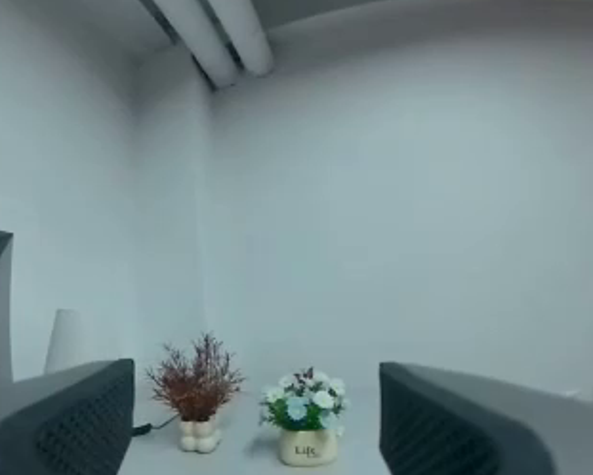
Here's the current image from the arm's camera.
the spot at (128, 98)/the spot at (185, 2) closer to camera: the spot at (185, 2)
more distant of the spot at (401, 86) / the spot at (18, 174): the spot at (401, 86)
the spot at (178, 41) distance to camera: 1.4m
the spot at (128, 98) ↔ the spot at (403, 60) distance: 1.5m
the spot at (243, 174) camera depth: 1.4m
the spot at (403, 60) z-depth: 1.3m
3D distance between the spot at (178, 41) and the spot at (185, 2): 0.5m
